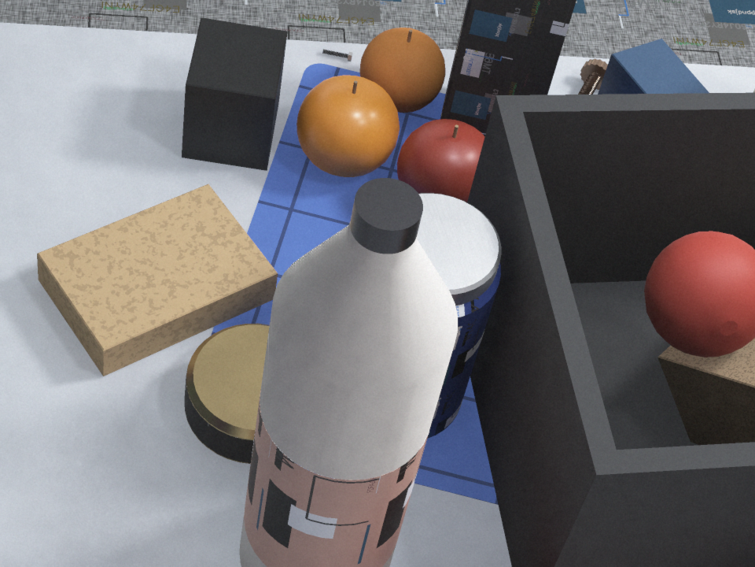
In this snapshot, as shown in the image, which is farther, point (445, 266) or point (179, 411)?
point (179, 411)

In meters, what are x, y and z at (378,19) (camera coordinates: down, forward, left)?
(-0.365, 2.199, -0.002)

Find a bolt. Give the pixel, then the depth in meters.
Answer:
[339,54], 1.183 meters

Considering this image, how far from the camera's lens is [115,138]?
3.631ft

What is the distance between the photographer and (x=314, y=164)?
109.8cm

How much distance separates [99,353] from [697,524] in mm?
372

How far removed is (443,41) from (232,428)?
1.336m

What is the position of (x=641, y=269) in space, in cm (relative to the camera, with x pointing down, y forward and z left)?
(-0.9, 107.6, -17.8)

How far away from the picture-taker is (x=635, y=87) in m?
1.117

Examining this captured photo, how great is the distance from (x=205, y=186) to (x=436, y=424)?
22.7 cm

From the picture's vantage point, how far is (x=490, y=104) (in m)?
1.088

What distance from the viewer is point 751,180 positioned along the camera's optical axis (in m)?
1.016

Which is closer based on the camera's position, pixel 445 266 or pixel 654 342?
pixel 445 266

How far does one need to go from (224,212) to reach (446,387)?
0.204 m

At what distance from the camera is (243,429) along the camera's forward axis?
0.932 metres

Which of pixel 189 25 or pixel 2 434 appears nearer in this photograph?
pixel 2 434

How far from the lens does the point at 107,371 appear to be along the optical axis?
98.1cm

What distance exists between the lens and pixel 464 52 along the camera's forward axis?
1056mm

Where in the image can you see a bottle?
(348, 390)
